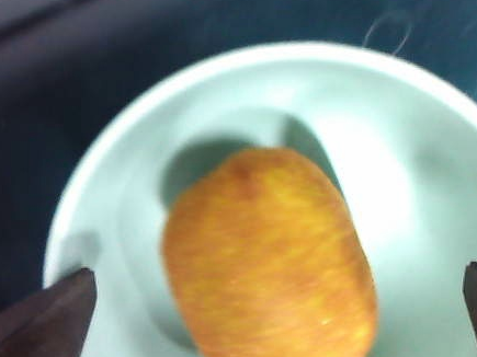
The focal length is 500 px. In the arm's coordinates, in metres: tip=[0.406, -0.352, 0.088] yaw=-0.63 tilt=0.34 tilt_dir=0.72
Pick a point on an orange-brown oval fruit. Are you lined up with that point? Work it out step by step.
Orange-brown oval fruit: at (268, 268)
Spot straight below the gripper: (283, 270)
Error right in the picture ≈ -0.004 m
Error up in the picture ≈ 0.000 m
Picture right, in the arm's axes = (cos(yaw), sin(yaw)) = (cos(-0.63), sin(-0.63)) = (0.808, -0.589)
Picture up, in the arm's axes = (-sin(yaw), cos(yaw)) = (0.589, 0.808)
Move = error right * picture right + error up * picture up = -0.004 * (0.808, -0.589) + 0.000 * (0.589, 0.808) = (-0.003, 0.002) m
Goal = tip + move = (0.406, -0.352) + (-0.003, 0.002) = (0.403, -0.350) m
Distance to move = sqrt((-0.003)^2 + 0.002^2) = 0.004 m
Lined up (within 0.02 m)? 0.004 < 0.02, so yes
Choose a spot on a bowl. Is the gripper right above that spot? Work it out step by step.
Bowl: at (443, 196)
Spot straight below the gripper: (283, 270)
Error right in the picture ≈ 0.057 m
Error up in the picture ≈ 0.015 m
Picture right, in the arm's axes = (cos(yaw), sin(yaw)) = (cos(-0.63), sin(-0.63)) = (0.808, -0.589)
Picture up, in the arm's axes = (-sin(yaw), cos(yaw)) = (0.589, 0.808)
Move = error right * picture right + error up * picture up = 0.057 * (0.808, -0.589) + 0.015 * (0.589, 0.808) = (0.055, -0.021) m
Goal = tip + move = (0.406, -0.352) + (0.055, -0.021) = (0.461, -0.373) m
Distance to move = sqrt(0.055^2 + (-0.021)^2) = 0.059 m
Lined up (within 0.02 m)? 0.059 >= 0.02, so no
